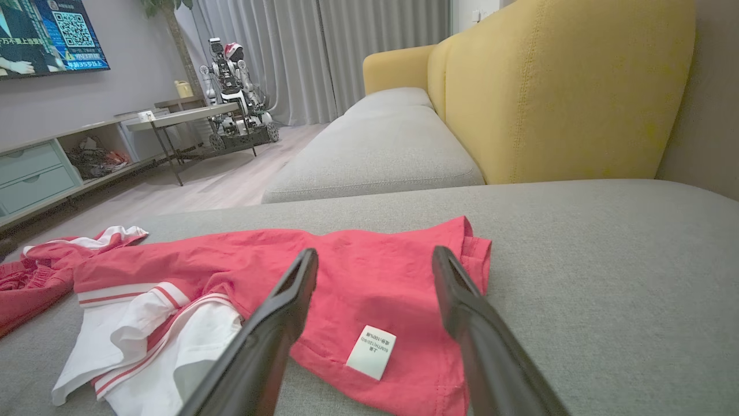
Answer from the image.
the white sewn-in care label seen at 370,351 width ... 25 mm
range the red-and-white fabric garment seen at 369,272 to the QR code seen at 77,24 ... 3284 mm
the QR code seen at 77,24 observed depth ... 2016 mm
